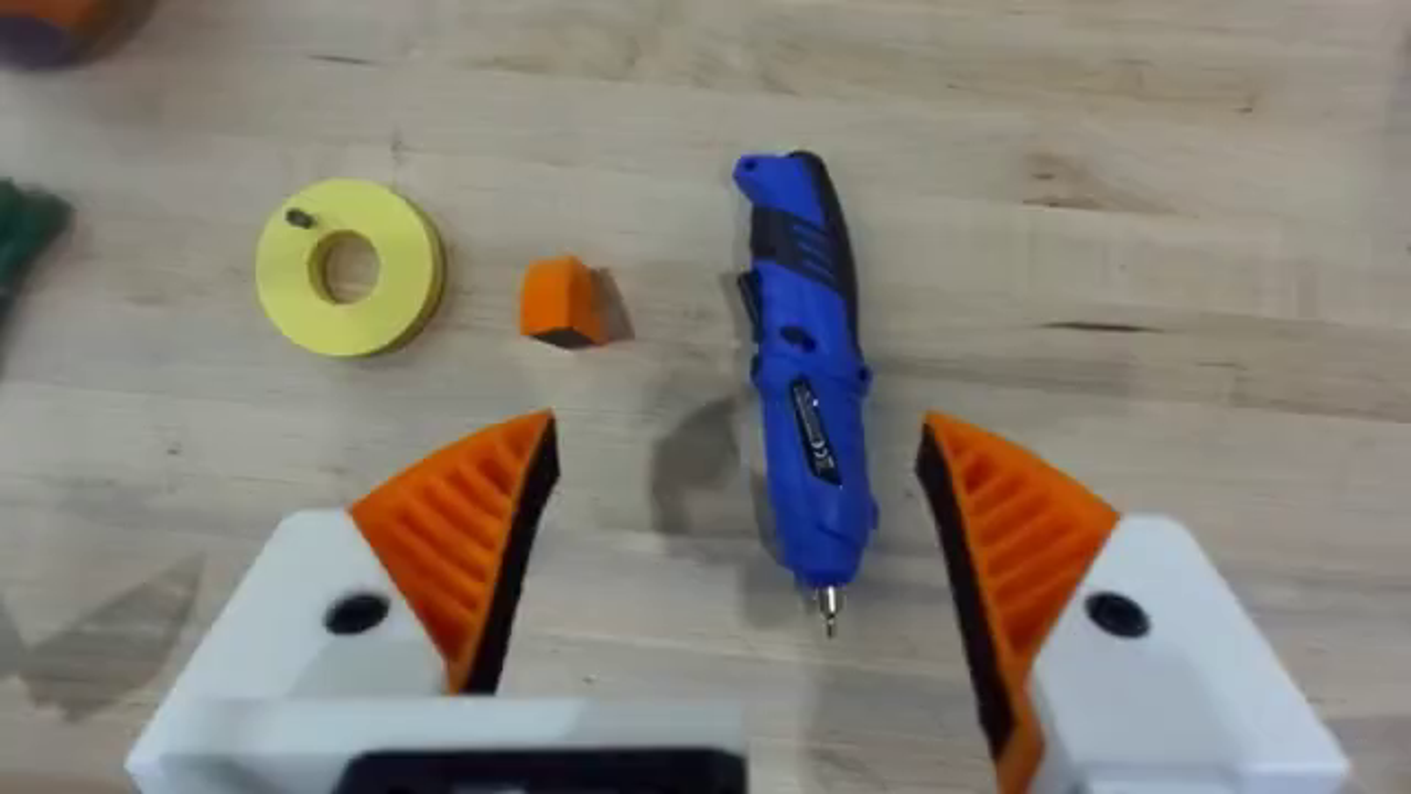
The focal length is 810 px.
Tell me the width of the blue screwdriver in the real world.
A) 0.185 metres
B) 0.119 metres
C) 0.077 metres
D) 0.050 metres

D)

Let's figure out how wide the yellow disc is.
A) 0.061 metres
B) 0.094 metres

B)

Length of the blue screwdriver?
A) 0.418 metres
B) 0.207 metres
C) 0.845 metres

B)

